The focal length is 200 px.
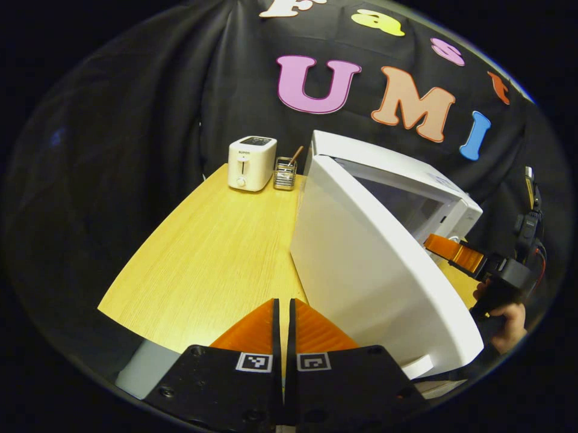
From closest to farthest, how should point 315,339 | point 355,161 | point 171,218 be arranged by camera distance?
point 315,339, point 355,161, point 171,218

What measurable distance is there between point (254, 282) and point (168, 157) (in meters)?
0.600

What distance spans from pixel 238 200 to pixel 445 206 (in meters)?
0.524

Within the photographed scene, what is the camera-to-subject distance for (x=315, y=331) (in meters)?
0.093

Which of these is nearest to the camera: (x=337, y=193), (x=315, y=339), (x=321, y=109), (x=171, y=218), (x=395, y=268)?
(x=315, y=339)

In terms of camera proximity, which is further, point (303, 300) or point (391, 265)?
point (303, 300)

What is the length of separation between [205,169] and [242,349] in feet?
2.842

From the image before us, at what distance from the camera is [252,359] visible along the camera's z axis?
0.198 ft

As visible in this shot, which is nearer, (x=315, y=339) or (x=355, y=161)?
(x=315, y=339)

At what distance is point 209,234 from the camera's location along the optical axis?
0.397 meters

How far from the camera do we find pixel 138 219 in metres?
0.496

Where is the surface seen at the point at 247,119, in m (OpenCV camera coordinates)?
(-0.164, -0.446, 0.673)

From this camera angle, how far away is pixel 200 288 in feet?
0.927

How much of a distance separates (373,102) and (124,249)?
3.355 ft

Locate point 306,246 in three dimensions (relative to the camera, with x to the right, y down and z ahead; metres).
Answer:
(0.028, 0.055, 0.304)

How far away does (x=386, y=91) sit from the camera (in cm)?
48.4

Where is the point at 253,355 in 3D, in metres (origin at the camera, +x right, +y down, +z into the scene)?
(-0.016, 0.071, 0.064)

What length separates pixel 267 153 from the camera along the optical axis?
548mm

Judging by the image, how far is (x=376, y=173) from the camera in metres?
0.285

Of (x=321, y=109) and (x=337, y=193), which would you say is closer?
(x=337, y=193)

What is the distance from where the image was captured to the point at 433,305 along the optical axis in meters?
0.080

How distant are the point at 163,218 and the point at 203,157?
34.3cm

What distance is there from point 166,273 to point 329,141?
43.7 cm
